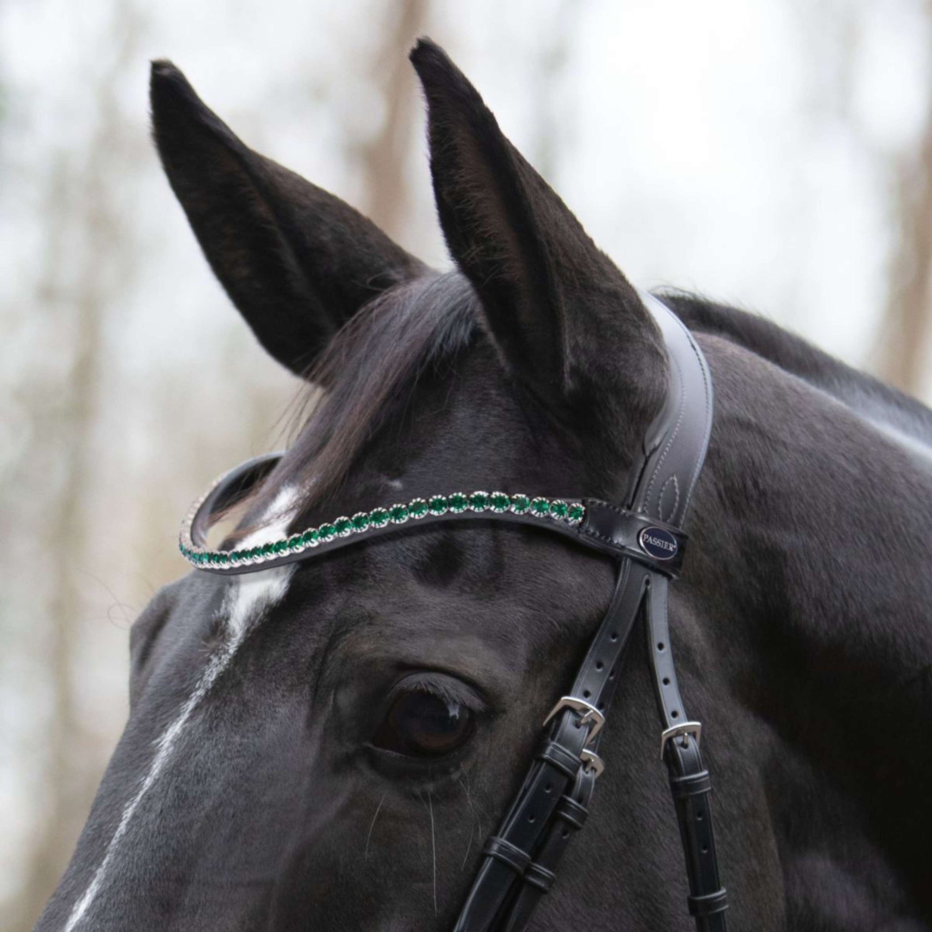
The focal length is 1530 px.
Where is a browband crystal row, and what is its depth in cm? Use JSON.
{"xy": [379, 522], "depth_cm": 65.8}
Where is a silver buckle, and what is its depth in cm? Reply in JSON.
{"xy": [584, 709], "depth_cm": 65.0}
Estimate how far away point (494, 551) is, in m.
0.66
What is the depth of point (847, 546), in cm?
73.7
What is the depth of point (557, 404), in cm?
68.4
